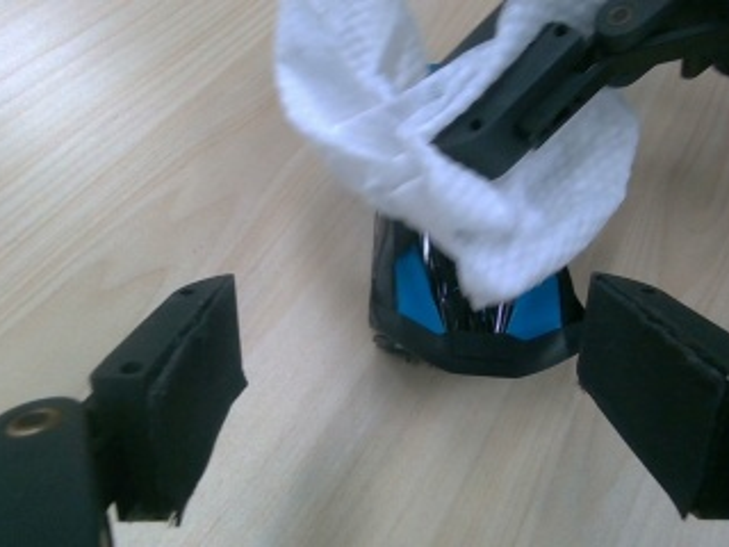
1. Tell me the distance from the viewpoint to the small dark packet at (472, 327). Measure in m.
around 0.152 metres
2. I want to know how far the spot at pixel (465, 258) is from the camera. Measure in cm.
around 11.4 centimetres
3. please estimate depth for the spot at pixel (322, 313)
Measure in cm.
around 18.2 centimetres
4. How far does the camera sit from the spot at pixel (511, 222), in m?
around 0.111 metres
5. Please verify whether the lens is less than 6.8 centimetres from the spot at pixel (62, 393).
no
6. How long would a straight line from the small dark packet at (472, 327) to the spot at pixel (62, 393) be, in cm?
around 13.7 centimetres
